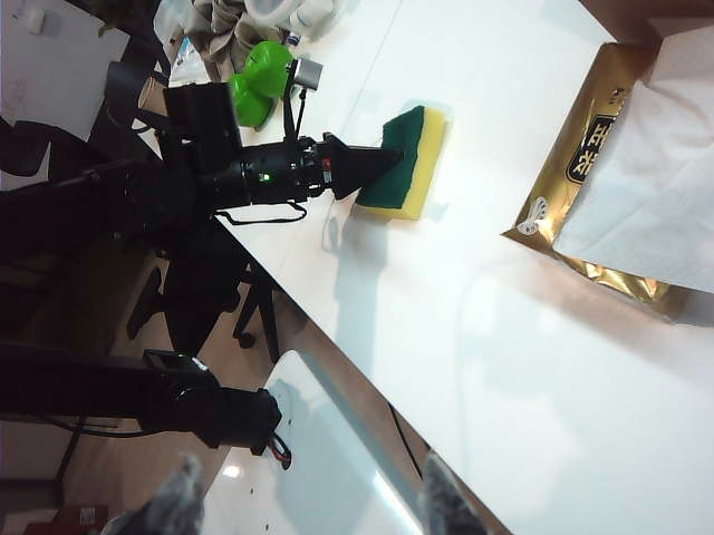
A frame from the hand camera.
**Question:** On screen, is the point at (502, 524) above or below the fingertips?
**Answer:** The point at (502, 524) appears below the fingertips in the picture.

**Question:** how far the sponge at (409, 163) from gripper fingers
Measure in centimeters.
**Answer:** It measures 40.7 cm.

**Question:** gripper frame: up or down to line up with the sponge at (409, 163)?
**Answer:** It's down.

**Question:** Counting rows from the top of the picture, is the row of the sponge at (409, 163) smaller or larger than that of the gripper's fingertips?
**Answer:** The row number is smaller for the sponge at (409, 163).

